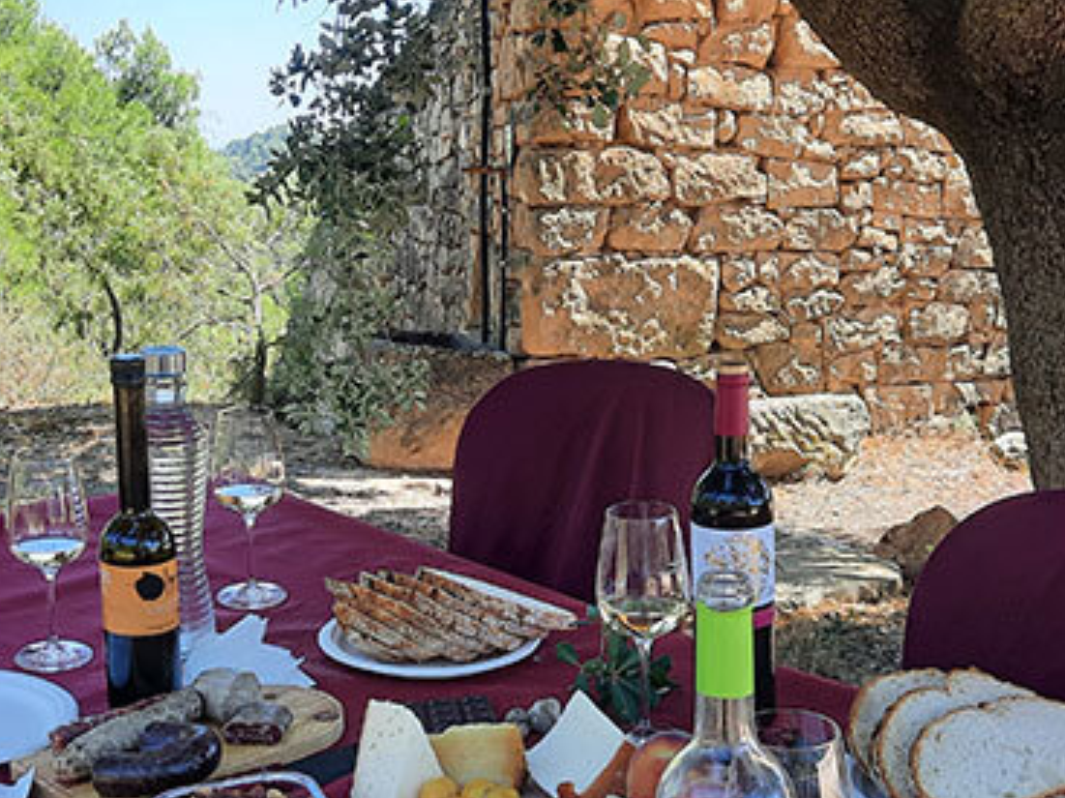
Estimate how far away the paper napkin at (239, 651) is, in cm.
182.8
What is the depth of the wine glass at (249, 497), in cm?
203.7
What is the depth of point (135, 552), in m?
1.62
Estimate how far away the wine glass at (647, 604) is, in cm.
155.2
